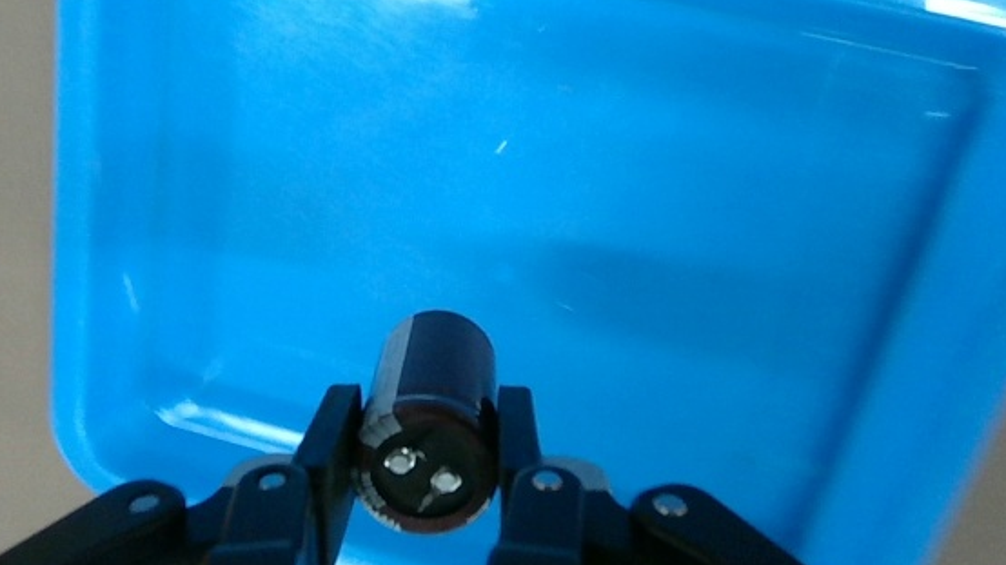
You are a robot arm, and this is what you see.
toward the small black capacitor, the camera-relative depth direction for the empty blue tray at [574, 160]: closer
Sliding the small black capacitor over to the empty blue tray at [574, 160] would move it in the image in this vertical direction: up.
